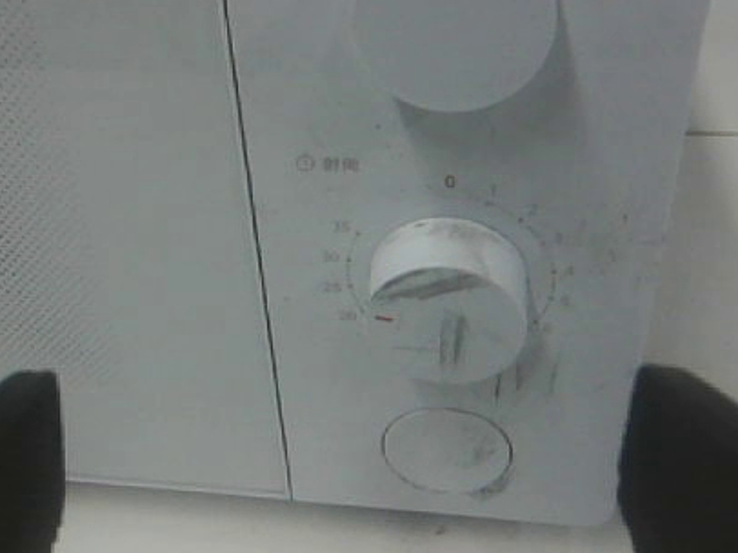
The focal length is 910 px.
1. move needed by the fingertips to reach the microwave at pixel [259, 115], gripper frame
Left 0.016 m; up 0.019 m; forward 0.089 m.
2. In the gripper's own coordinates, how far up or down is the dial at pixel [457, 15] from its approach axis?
Up 0.045 m.
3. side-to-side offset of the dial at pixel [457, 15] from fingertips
Right 0.021 m.
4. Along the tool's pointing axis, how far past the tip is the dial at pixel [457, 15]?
0.058 m.
